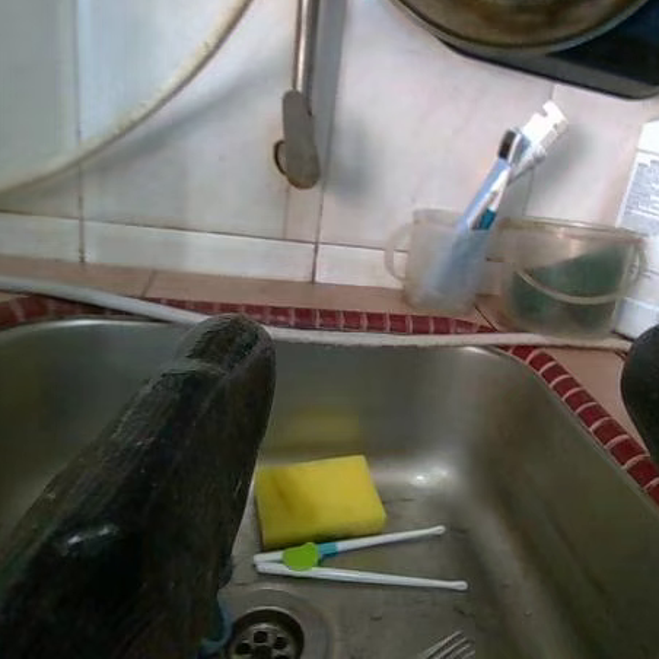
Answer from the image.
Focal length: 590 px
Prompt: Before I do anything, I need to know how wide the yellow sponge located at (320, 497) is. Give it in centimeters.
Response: 6.4 cm.

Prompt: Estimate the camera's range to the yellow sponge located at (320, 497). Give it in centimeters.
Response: 45.8 cm.

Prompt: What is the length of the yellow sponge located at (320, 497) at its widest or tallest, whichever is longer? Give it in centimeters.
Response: 9.5 cm.

